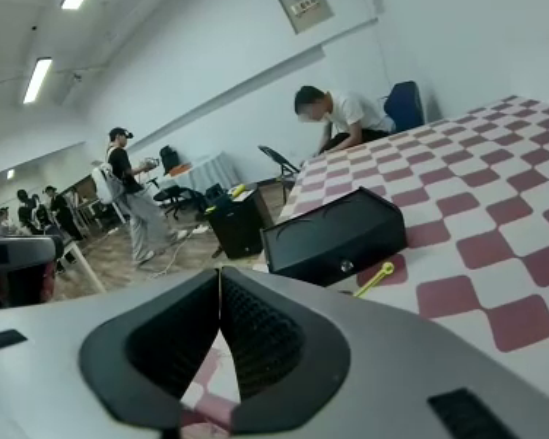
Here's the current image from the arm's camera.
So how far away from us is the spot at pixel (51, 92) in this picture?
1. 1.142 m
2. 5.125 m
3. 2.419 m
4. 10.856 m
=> 3
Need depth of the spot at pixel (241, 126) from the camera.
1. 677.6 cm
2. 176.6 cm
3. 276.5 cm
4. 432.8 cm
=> 3
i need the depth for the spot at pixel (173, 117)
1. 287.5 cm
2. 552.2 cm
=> 1
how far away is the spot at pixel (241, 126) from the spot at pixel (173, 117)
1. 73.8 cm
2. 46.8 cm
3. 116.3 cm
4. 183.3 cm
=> 3
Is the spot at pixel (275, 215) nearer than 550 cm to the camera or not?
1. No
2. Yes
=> 2
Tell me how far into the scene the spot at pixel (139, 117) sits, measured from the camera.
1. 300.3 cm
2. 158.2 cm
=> 1
